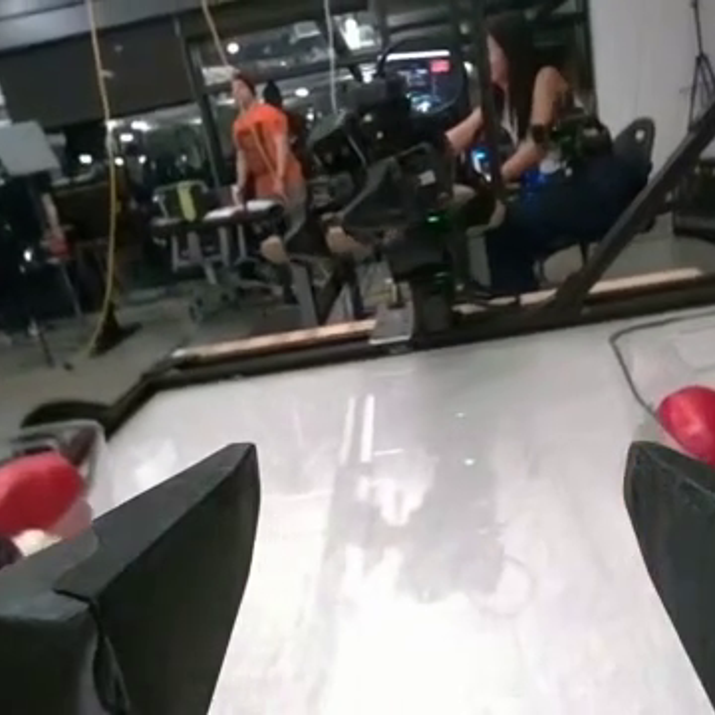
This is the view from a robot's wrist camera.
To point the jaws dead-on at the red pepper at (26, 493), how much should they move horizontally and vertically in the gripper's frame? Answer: left 217 millimetres and down 141 millimetres
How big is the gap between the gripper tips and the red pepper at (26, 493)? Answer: 341 millimetres
